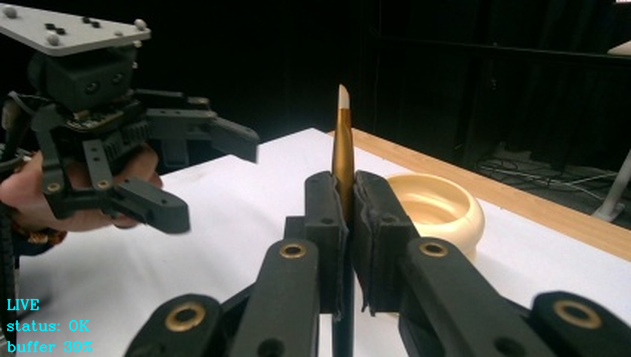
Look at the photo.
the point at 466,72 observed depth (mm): 1433
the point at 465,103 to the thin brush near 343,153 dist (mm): 1571
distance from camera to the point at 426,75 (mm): 1519
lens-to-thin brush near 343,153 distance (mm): 128
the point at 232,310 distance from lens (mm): 66
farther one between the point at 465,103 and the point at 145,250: point at 465,103
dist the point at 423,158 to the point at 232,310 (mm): 565
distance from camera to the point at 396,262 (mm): 78
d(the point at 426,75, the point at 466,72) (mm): 173
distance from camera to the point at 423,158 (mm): 585
